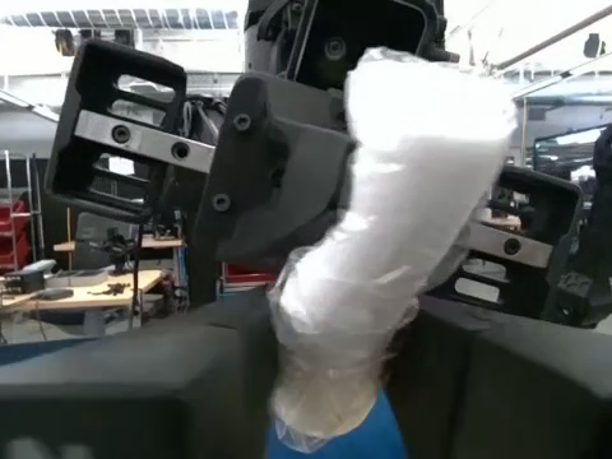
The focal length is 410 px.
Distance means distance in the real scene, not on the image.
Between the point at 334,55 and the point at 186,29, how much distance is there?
4.46 meters

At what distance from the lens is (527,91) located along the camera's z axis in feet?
16.20

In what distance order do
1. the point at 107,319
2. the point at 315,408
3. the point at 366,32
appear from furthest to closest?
the point at 107,319, the point at 366,32, the point at 315,408

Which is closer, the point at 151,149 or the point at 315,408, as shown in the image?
the point at 315,408

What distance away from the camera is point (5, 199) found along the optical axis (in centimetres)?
388.2

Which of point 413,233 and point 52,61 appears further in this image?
point 52,61

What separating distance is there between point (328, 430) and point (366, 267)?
1.70 inches

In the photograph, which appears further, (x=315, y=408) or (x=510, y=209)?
(x=510, y=209)

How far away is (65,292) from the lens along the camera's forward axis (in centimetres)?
172.5

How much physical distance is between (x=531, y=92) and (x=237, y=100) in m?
5.77

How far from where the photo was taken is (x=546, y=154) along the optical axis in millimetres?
5028

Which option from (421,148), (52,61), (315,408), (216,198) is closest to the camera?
(421,148)

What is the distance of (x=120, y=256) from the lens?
89.41 inches

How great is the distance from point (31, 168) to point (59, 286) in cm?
296.7

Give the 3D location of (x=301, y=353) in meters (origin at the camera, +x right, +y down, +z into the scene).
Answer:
(-0.001, 0.026, 0.086)

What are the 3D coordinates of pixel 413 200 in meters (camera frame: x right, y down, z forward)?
(0.017, -0.005, 0.067)

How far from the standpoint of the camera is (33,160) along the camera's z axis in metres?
4.12

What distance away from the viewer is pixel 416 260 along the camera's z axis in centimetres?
7.3

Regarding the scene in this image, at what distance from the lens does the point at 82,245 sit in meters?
2.44

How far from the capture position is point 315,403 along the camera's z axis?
91 mm

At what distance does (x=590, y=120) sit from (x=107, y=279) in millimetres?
5441

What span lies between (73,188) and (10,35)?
5012 mm

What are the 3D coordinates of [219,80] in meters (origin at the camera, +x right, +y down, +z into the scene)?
(-0.934, -1.606, 4.427)
